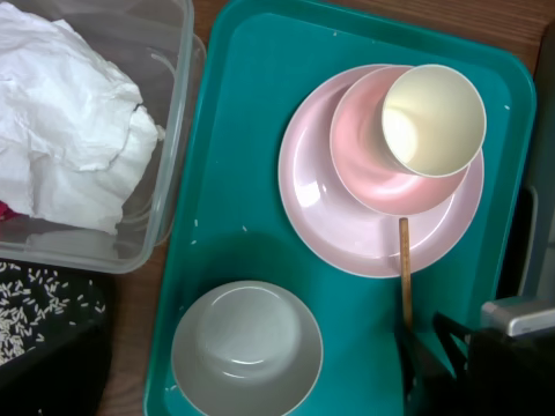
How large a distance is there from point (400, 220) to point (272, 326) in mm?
149

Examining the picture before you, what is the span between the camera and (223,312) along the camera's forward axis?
337mm

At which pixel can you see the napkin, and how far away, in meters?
(36, 104), 0.279 meters

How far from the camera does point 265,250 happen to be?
341 mm

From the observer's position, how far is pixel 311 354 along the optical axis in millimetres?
315

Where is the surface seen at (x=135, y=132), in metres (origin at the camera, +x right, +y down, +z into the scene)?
(-0.112, -0.060, 0.302)

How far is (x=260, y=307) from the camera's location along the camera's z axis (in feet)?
1.113

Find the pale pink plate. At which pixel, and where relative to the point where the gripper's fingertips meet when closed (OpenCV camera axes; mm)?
[326,220], offset (42, -23, 243)

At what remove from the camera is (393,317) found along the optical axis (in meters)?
0.353

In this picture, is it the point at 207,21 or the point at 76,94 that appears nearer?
the point at 76,94

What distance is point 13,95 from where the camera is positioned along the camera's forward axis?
0.887 feet

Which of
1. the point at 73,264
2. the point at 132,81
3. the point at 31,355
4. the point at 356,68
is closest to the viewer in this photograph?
the point at 31,355

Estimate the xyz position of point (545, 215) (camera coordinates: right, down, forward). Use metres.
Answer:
(0.235, 0.007, 0.318)

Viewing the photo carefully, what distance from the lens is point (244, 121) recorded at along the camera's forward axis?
33.4 centimetres

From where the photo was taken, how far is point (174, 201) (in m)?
0.327

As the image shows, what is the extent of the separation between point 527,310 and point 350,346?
0.571 ft

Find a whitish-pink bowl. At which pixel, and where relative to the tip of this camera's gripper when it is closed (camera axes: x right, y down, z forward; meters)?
[365, 162], offset (0.075, -0.074, 0.233)

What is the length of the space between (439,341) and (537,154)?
194mm

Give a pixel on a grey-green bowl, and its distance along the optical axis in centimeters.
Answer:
[246, 350], 34.2 centimeters

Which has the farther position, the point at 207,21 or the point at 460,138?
the point at 207,21

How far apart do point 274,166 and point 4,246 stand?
20.4cm

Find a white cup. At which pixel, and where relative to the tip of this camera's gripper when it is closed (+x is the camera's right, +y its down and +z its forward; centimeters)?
(435, 104), offset (12.0, -11.4, 19.2)
